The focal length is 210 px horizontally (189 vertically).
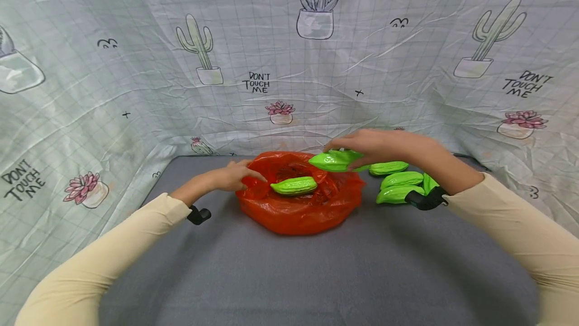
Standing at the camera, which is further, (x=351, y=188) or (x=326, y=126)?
(x=326, y=126)

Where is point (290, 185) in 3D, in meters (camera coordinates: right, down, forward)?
(-0.005, 0.061, 0.568)

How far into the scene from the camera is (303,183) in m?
0.566

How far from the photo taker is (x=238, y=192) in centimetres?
51.0

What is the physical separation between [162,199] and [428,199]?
430 mm

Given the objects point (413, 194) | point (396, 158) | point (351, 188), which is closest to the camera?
point (396, 158)

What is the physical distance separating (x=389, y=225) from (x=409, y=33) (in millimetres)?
487

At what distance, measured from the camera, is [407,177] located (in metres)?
0.579

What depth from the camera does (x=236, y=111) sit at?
60.7cm

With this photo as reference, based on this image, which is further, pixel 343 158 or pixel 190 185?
pixel 343 158

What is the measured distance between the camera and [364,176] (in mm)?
632

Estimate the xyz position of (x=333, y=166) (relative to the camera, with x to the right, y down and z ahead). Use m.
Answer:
(0.083, 0.003, 0.425)

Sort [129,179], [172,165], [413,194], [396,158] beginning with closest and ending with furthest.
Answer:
[396,158]
[413,194]
[129,179]
[172,165]

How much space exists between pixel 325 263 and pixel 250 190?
0.261 metres

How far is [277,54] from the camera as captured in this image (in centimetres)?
49.4

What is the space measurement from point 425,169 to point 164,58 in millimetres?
591

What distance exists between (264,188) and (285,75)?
0.328 meters

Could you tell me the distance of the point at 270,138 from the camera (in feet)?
2.208

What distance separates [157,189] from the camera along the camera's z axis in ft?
2.083

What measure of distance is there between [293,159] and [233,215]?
22.2cm

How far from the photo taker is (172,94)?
21.98 inches

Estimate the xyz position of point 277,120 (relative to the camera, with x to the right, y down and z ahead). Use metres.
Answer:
(-0.044, -0.146, 0.636)

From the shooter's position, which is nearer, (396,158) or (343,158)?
(396,158)
